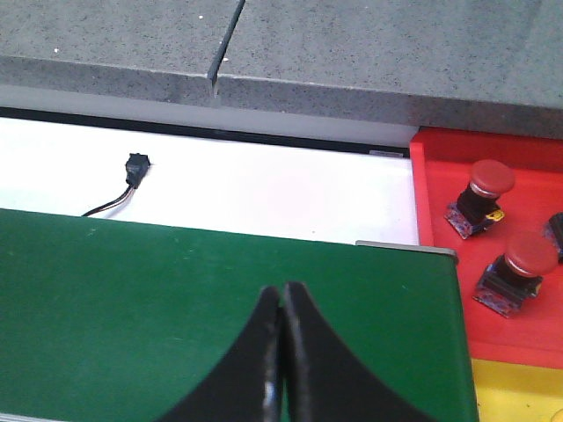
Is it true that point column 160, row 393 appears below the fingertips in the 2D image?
yes
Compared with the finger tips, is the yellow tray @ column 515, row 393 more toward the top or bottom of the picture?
bottom
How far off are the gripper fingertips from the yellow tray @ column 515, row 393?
about 30.4 cm
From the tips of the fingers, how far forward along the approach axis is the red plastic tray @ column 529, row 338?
about 20.2 cm
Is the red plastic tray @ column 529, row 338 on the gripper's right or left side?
right
